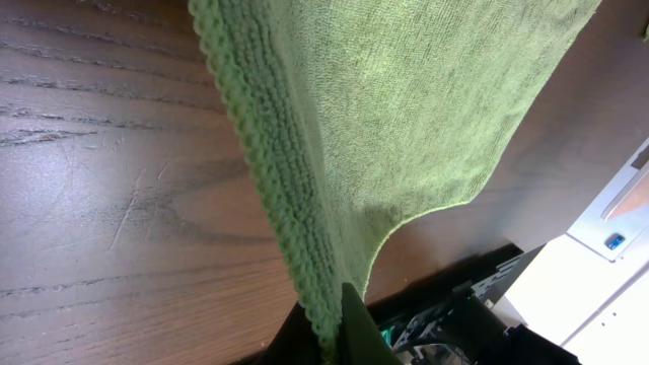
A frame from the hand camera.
does the camera sit more than 30 centimetres from pixel (x=236, y=266)

Nope

does the camera sit more than 9 centimetres from pixel (x=188, y=294)

Yep

does the camera sit more than 3 centimetres from pixel (x=337, y=311)

Yep

does the camera sit more than 20 centimetres from pixel (x=182, y=15)

Nope

does the camera sit more than 13 centimetres from pixel (x=574, y=44)

Yep

does the camera sit more than 30 centimetres from pixel (x=581, y=159)

Yep

Quick one: depth of pixel (x=241, y=214) (centimetres)? Leave out the unit.

16.9

